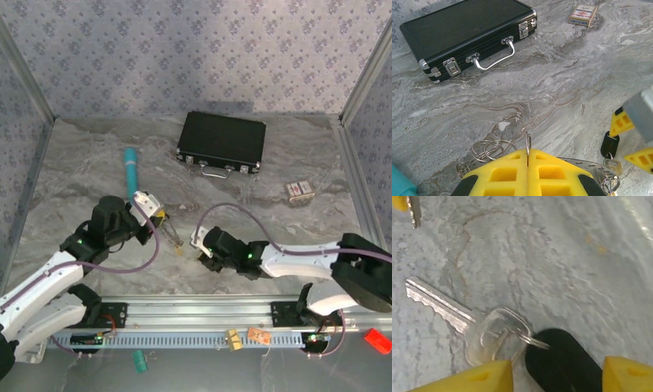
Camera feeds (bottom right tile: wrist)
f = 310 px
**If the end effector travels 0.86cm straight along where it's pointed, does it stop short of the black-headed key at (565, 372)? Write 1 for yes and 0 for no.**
1

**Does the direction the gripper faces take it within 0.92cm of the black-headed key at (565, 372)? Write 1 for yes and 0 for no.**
0

